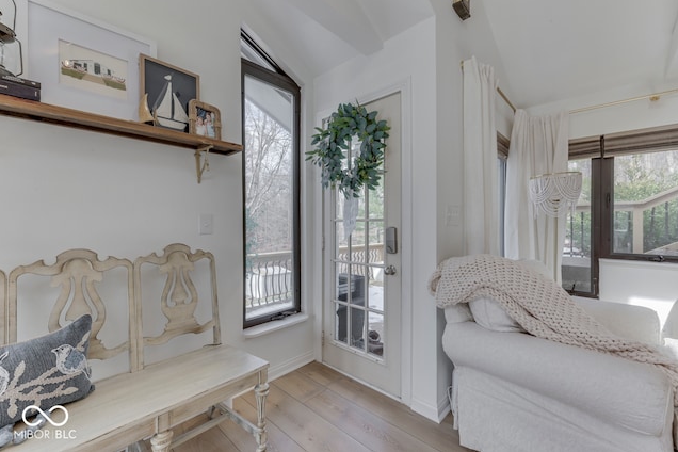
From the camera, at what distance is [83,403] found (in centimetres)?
109

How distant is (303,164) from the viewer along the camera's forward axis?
95.7 inches

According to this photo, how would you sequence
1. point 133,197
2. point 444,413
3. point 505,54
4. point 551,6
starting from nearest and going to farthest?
point 133,197, point 444,413, point 551,6, point 505,54

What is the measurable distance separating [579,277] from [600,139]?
1.29 metres

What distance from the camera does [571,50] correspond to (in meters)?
2.41

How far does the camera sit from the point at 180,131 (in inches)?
60.3

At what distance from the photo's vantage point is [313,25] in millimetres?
2154

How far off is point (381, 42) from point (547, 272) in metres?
1.95

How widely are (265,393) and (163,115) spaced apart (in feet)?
4.74

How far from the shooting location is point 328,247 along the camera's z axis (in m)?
2.38

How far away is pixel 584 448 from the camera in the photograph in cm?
115

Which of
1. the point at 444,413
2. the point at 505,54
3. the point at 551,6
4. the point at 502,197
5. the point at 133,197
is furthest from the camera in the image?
the point at 502,197

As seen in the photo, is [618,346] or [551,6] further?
[551,6]

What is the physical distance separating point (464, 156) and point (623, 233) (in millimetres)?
1909

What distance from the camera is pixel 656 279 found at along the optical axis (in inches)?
97.5

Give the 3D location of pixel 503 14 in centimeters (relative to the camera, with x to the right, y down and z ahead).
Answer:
(126, -161, 227)

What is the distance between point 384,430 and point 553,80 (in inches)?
123

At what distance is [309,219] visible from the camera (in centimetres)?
245

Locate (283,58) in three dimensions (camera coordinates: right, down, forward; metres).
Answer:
(-0.42, -1.27, 2.26)

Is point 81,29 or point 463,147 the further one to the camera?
point 463,147

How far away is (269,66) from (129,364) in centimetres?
216

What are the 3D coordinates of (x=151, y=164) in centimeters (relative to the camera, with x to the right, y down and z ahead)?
(-98, -32, 156)

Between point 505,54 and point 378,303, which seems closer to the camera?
point 378,303
